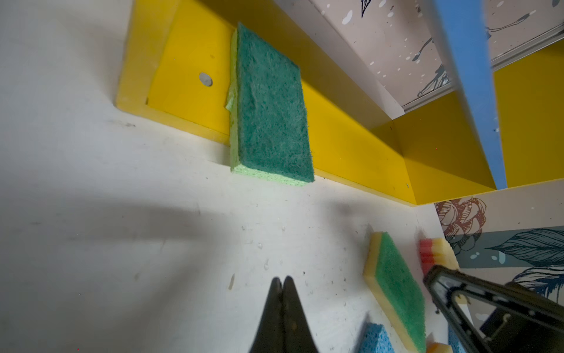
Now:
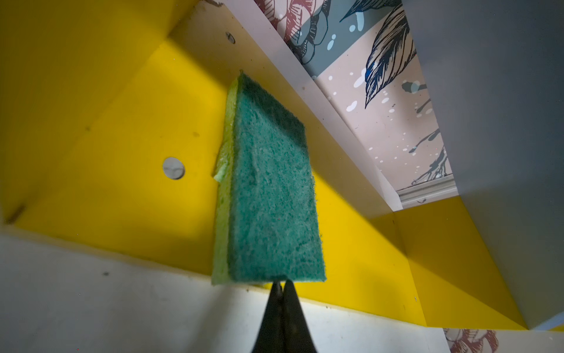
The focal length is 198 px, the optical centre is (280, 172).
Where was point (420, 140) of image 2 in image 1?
[423, 44]
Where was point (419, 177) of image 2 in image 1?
[424, 87]
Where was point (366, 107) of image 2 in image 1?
[362, 15]
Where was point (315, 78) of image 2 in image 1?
out of view
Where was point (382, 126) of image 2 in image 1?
[381, 35]
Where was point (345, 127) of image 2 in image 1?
[341, 42]
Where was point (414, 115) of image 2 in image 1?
[415, 15]
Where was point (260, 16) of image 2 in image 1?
out of view
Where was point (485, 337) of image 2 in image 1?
[476, 218]
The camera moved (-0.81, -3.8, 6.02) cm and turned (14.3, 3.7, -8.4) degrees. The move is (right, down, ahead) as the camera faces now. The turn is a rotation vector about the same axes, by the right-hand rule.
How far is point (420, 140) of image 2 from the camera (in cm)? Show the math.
In image 1: (423, 44)
Lens distortion: small, but non-square pixels can throw off triangulation
Estimated depth ~ 54.4 cm
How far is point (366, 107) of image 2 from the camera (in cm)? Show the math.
In image 1: (362, 15)
Lens distortion: small, but non-square pixels can throw off triangulation
Estimated depth ~ 46.1 cm
